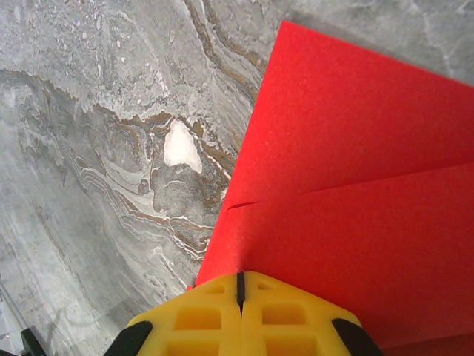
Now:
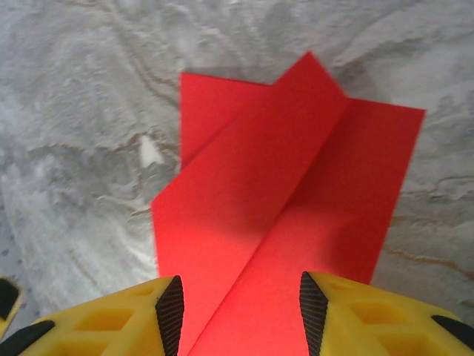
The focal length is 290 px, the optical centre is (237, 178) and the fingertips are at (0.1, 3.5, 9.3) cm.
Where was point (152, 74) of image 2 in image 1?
[223, 32]
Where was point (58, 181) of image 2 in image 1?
[34, 123]
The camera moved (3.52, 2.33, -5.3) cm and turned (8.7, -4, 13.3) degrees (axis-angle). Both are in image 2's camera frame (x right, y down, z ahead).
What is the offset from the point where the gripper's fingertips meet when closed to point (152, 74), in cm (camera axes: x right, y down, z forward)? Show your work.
In image 1: (223, 32)
Lens distortion: small
Without the rotation = (223, 32) rotated by (-8.7, 4, -13.3) degrees = (217, 88)
Shift in x = 217 - 152 = 65 px
Pixels from centre = 217 - 237 = -20 px
Depth = (focal length * move right - pixels from centre * move ahead) / shift = (290 * 3.52 - (-20) * (-5.3)) / 65 = (1020.8 - 106) / 65 = 914.8 / 65 = 14.1 cm
Right of the camera = (x - centre x) * depth / focal length = (152 - 237) * 14.1 / 290 = -4.1 cm
Down from the camera = (y - centre y) * depth / focal length = (74 - 178) * 14.1 / 290 = -5.1 cm
From the fingertips = (right, down, depth) - fingertips = (-4.1, -5.1, 14.1) - (0.1, 3.5, 9.3) = (-4.2, -8.6, 4.8) cm
Is that point where the fingertips would close? no
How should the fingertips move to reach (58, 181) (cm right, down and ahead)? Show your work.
In image 1: (34, 123)
Lens distortion: small
Without the rotation = (34, 123) rotated by (-8.7, 4, -13.3) degrees = (62, 212)
Shift in y = 212 - 181 = 31 px
Pixels from centre = 212 - 178 = 34 px
Depth = (focal length * move down - pixels from centre * move ahead) / shift = (290 * 2.33 - 34 * (-5.3)) / 31 = (675.7 - (-180.2)) / 31 = 855.9 / 31 = 27.6 cm
Right of the camera ~ -17.2 cm
Down from the camera ~ 0.3 cm
From the fingertips = (right, down, depth) - fingertips = (-17.2, 0.3, 27.6) - (0.1, 3.5, 9.3) = (-17.3, -3.2, 18.3) cm
Is that point where the fingertips would close? no
